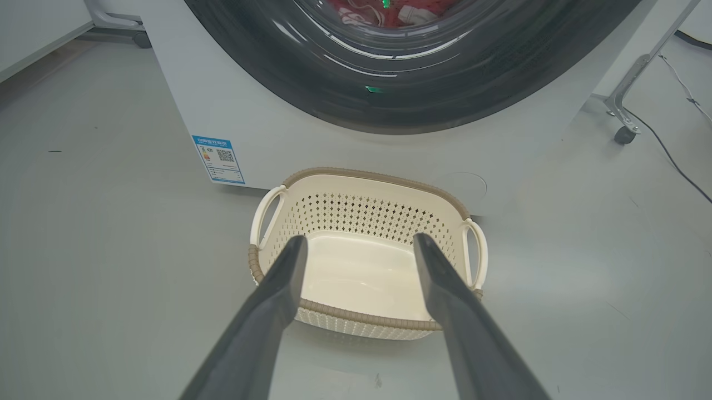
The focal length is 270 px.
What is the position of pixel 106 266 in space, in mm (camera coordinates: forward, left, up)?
(386, 369, -82)

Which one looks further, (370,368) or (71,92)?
(71,92)

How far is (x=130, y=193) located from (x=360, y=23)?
0.465 meters

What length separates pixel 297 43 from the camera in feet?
0.898

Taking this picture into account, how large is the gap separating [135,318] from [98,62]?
67.8cm

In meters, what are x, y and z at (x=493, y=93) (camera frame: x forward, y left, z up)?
(0.293, -0.148, 0.128)

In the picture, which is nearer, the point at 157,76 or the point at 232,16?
the point at 232,16

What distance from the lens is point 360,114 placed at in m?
0.321

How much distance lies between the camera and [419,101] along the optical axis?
12.04 inches

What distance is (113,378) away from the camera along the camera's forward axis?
1.039 feet

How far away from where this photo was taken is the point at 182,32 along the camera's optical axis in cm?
27.5

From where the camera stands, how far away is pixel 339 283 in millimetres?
412

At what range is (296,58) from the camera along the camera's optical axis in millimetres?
279

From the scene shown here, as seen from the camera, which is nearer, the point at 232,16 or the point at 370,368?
the point at 232,16

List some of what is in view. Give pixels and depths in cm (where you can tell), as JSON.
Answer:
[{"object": "black cable", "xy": [672, 161]}, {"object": "wheeled metal stand leg", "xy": [617, 101], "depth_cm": 79.0}, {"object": "blue sticker", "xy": [218, 159]}, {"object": "glossy black washing machine door", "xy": [389, 99], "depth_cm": 30.6}, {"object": "basket", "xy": [379, 176]}, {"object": "white washing machine", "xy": [251, 111]}]

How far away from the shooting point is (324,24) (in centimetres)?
27.8

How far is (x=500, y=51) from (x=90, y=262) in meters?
0.598

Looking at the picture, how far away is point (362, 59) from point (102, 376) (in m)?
0.486
